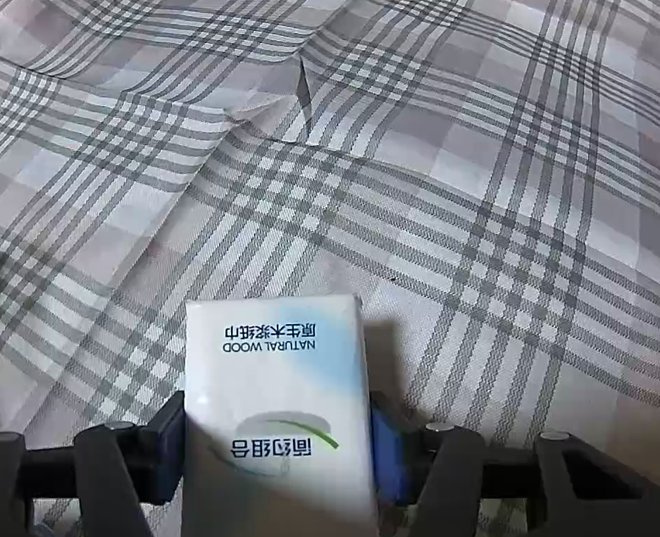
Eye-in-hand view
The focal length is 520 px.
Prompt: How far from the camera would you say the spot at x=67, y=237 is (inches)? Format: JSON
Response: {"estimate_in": 7.8}

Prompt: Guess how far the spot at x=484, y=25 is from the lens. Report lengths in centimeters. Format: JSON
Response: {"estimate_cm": 29.1}

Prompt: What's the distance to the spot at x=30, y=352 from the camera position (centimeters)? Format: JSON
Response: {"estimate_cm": 16.9}

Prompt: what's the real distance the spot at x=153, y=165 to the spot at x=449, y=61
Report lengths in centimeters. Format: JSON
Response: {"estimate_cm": 15.9}

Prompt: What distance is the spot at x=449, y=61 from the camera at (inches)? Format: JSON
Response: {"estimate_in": 10.1}

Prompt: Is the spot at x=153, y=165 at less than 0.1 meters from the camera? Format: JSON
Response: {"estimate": false}

